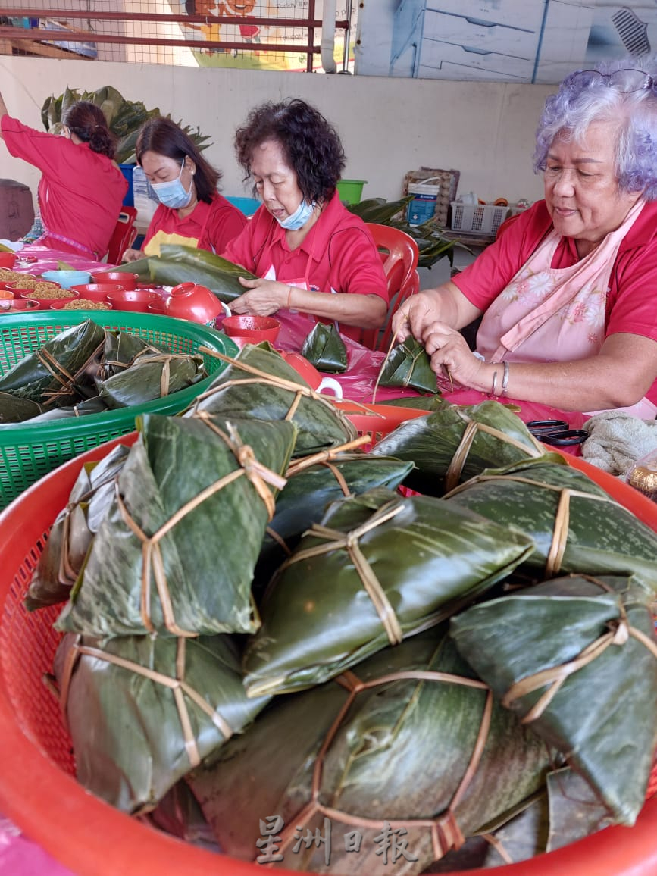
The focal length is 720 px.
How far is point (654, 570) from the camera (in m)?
0.737
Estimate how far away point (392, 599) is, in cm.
68.9
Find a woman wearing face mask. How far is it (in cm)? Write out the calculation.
Location: (304, 225)
Endpoints: (269, 104), (346, 336)
Apparent size = sqrt((346 - 269)^2 + (336 - 104)^2) = 244 px
True size ≈ 67.9 cm
Depth = focal length * true size / apparent size = 720 * 67.9 / 244 = 200.4 cm
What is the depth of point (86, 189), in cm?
303.1
